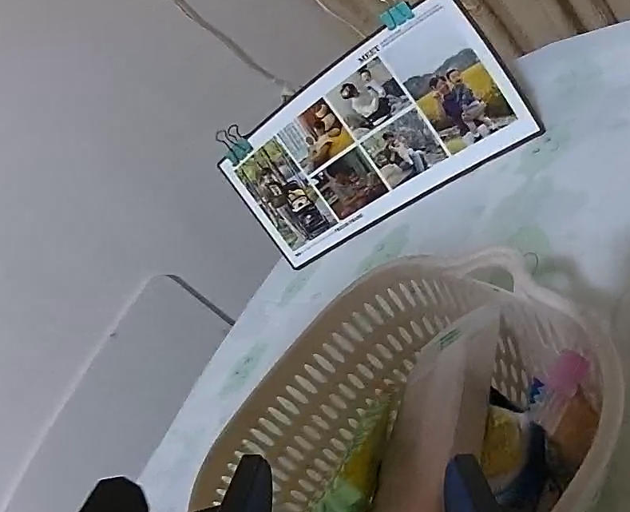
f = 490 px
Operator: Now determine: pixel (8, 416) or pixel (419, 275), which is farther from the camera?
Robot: Pixel (8, 416)
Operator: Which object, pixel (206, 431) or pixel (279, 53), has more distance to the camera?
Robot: Pixel (279, 53)
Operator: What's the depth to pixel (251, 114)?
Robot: 103.2 cm
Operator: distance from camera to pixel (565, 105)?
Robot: 35.6 cm
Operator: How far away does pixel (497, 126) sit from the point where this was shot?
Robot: 37.0 cm
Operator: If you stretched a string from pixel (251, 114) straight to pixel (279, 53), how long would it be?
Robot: 16.8 cm
